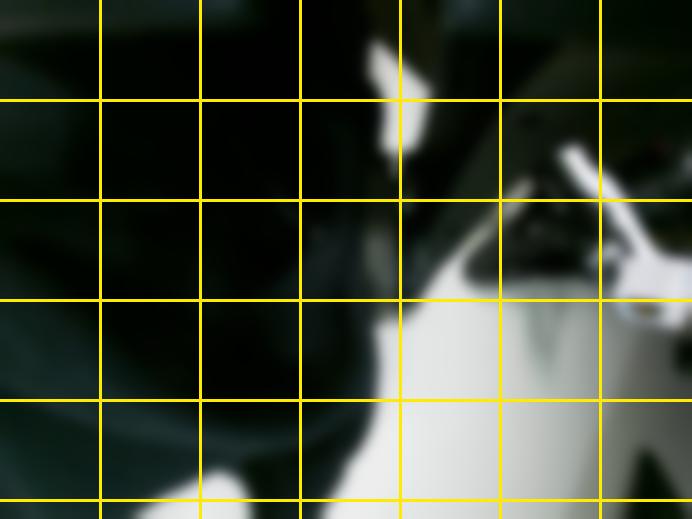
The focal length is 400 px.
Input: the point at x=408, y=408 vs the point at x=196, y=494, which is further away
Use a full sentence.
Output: Given the point at x=408, y=408 and the point at x=196, y=494, the farther one from the lens is the point at x=408, y=408.
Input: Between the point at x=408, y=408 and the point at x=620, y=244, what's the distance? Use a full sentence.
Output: The Euclidean distance from the point at x=408, y=408 to the point at x=620, y=244 measures 20.2 centimetres.
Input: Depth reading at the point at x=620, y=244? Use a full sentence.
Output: The point at x=620, y=244 is at a depth of 28.6 centimetres.
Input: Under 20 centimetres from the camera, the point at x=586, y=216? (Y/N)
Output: N
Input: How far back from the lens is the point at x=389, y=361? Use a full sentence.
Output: From the viewpoint of this photo, the point at x=389, y=361 is 29.9 centimetres away.
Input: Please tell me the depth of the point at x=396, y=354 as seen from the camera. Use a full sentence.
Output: The estimated depth of the point at x=396, y=354 from the camera is 30.3 centimetres.
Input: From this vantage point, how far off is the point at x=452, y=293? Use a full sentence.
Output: Relative to the camera, the point at x=452, y=293 sits at a depth of 33.9 centimetres.
